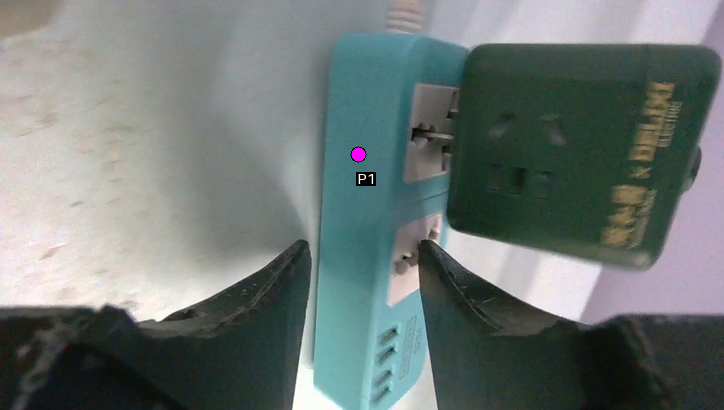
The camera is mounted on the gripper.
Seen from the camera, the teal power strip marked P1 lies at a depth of 0.122 m.
